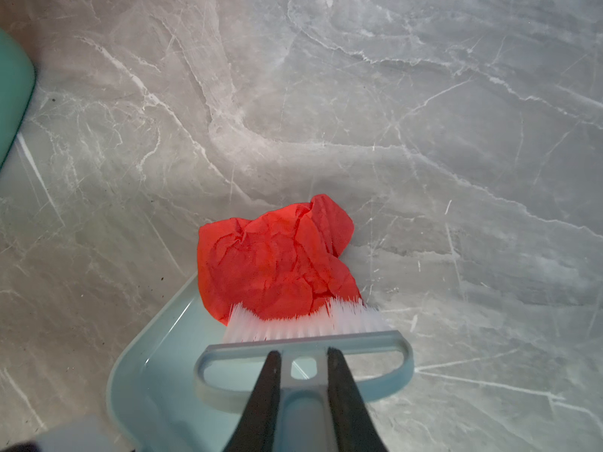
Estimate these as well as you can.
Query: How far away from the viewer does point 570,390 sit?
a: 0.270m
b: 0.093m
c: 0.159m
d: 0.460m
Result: c
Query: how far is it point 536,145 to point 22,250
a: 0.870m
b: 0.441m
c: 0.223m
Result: b
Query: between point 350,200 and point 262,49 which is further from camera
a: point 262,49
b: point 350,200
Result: a
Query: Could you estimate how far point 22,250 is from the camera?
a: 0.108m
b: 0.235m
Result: b
